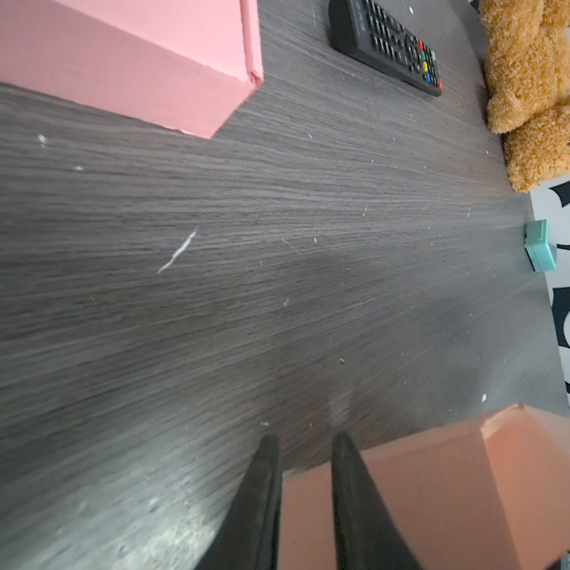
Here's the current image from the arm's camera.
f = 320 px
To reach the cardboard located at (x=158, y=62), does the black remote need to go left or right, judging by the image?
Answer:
left
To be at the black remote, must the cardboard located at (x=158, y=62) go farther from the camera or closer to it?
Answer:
farther
